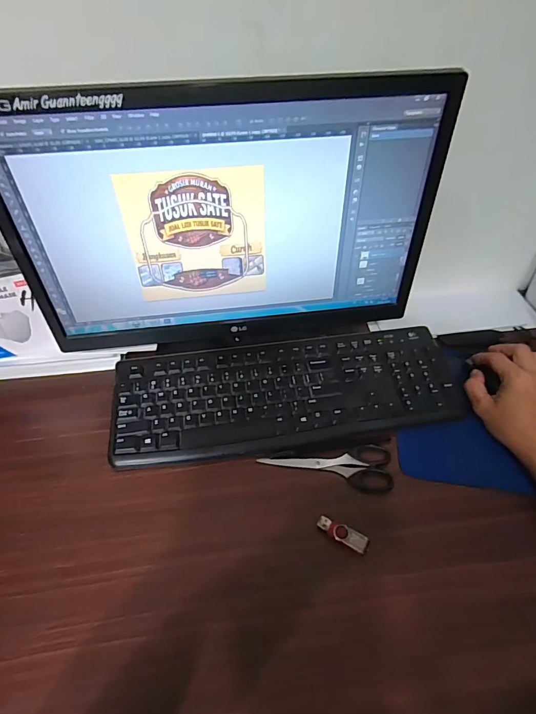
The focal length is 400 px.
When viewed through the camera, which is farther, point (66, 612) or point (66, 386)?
point (66, 386)

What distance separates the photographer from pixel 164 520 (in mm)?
436

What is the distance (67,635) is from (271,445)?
26.4cm

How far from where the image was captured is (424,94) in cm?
36.1

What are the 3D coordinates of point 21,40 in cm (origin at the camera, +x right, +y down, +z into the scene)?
(-23.6, -30.4, 38.7)

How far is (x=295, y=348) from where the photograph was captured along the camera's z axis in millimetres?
560

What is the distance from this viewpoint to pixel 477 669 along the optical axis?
0.365m

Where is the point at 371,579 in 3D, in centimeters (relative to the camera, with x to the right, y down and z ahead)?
(10.1, 21.8, 39.6)

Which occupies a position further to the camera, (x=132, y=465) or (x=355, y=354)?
(x=355, y=354)

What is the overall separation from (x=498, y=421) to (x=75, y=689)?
0.502m

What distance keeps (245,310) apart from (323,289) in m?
0.101

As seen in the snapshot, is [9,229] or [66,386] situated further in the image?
[66,386]

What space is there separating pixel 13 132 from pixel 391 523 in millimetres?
507

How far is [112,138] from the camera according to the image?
350mm

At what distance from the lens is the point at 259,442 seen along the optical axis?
48.7cm

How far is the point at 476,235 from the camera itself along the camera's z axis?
619 millimetres

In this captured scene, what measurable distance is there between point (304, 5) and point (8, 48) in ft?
0.960

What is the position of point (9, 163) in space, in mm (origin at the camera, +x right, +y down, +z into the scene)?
(-225, -169, 352)

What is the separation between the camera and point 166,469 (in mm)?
471

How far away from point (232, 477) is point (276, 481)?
51 millimetres

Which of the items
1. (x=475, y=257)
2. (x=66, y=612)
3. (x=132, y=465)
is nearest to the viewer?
(x=66, y=612)

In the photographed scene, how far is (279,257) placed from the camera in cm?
47.7

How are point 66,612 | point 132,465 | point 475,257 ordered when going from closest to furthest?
point 66,612, point 132,465, point 475,257
